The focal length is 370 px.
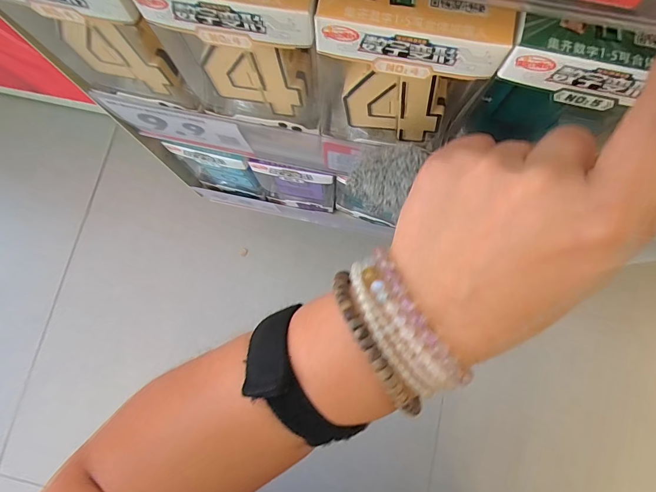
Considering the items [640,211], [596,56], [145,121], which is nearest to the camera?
[640,211]

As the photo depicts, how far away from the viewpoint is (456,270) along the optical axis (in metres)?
0.13

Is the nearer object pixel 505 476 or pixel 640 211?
pixel 640 211

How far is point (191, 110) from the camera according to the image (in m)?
0.24

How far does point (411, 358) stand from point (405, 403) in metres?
0.02

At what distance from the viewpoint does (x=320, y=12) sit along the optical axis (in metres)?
0.14

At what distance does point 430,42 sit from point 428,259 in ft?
0.28

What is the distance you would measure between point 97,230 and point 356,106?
598mm

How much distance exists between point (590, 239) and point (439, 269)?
4.7 centimetres

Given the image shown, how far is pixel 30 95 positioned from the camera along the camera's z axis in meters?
0.58

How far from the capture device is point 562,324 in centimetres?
55.9

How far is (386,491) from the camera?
53.4cm

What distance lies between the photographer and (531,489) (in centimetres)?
53.1

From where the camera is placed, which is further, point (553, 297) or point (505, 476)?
point (505, 476)

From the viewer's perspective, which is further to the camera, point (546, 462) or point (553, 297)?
point (546, 462)

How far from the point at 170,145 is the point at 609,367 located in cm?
65.4

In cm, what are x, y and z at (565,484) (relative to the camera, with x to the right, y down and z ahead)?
(34.0, 34.1, 53.4)

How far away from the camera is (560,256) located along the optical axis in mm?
116

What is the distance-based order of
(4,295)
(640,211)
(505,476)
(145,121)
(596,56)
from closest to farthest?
(640,211) → (596,56) → (145,121) → (505,476) → (4,295)

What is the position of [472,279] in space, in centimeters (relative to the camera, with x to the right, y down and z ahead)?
(5.1, 1.2, 13.1)

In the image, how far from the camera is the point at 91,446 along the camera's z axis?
0.20 meters

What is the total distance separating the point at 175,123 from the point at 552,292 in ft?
0.81

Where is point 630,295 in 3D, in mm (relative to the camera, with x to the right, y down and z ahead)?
(449, 73, 552)
